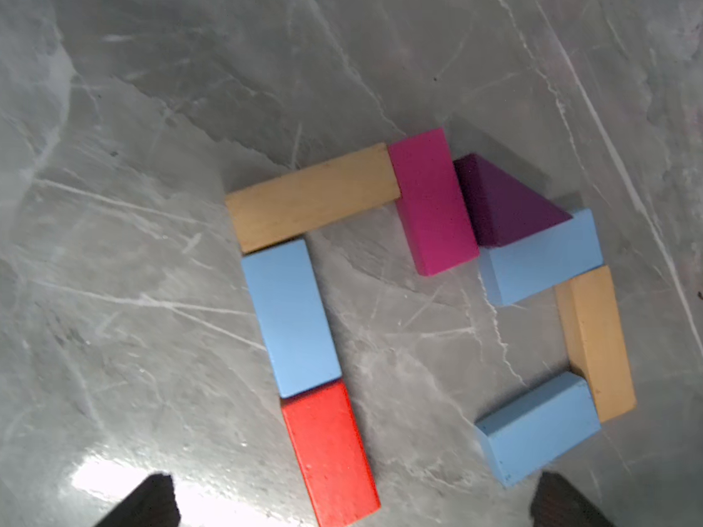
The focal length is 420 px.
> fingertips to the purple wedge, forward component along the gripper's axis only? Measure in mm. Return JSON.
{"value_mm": 118}
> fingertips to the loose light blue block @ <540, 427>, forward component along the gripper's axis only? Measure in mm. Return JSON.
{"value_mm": 91}
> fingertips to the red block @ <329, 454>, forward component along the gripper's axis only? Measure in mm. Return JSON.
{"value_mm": 69}
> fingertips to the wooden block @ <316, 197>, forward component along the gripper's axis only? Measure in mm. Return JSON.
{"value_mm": 115}
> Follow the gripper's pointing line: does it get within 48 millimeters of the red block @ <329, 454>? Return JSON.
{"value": false}
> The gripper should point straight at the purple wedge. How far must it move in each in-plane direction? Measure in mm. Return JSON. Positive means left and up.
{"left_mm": -63, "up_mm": 22}
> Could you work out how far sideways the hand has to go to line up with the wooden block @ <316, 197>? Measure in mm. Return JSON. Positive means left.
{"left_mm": 22}
